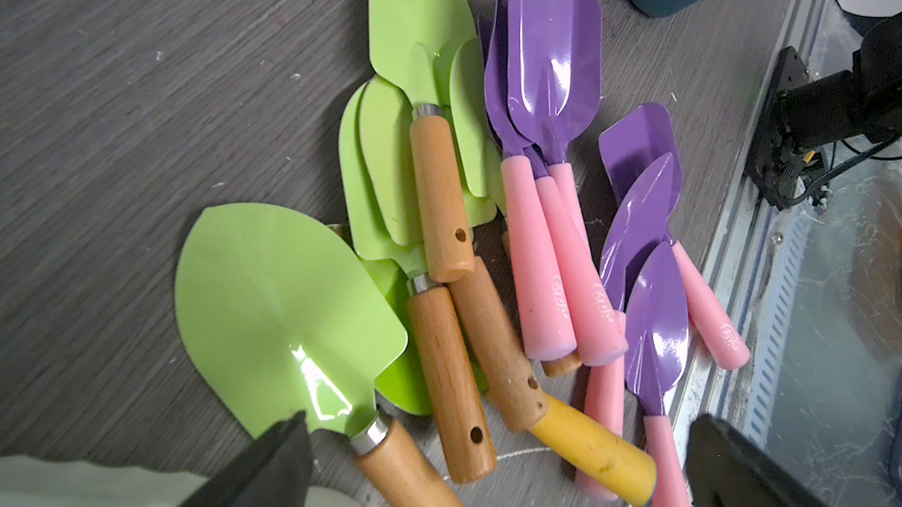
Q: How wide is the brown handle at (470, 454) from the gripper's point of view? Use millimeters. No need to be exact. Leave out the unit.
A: 20
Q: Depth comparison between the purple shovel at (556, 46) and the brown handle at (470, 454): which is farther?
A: purple shovel
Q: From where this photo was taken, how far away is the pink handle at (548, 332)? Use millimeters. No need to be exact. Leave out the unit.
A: 190
